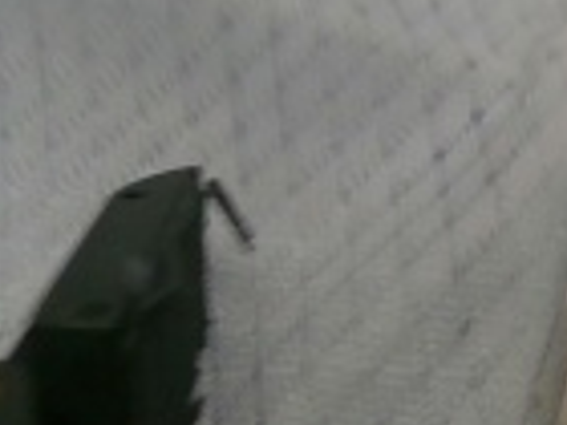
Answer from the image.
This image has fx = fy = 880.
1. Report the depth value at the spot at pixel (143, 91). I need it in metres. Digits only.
0.147
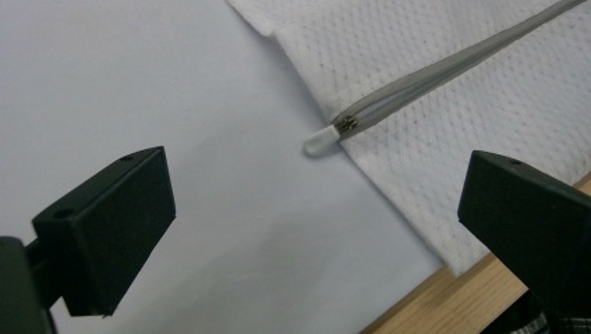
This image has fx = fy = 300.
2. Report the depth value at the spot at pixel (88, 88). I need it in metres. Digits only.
0.178
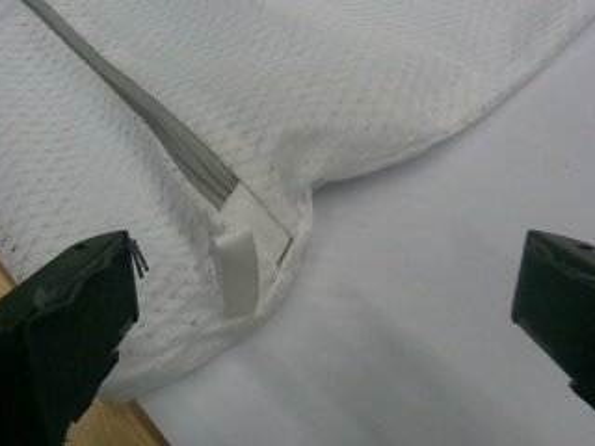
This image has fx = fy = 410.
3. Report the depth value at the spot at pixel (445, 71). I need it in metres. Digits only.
0.206
